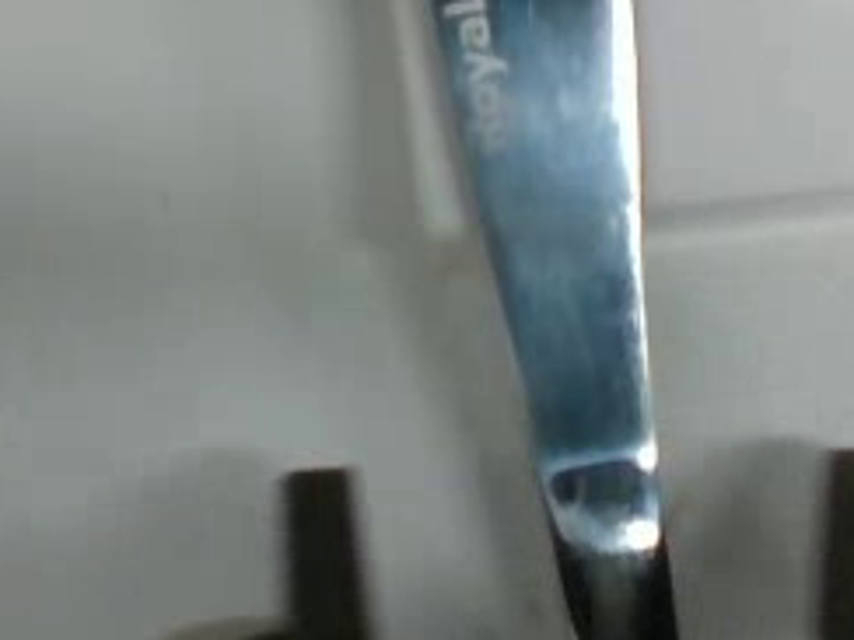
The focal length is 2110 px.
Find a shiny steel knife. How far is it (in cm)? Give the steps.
Position in the image: (537, 61)
Endpoints: (474, 205), (640, 179)
Size in the image = sqrt((640 - 474)^2 + (205 - 179)^2) = 168 px
Real size: about 1.6 cm
Distance from the camera = focal length * real size / size in the image = 2110 * 1.6 / 168 = 20.1 cm
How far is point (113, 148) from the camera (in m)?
0.23
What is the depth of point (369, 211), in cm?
22.3
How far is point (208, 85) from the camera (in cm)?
22.7
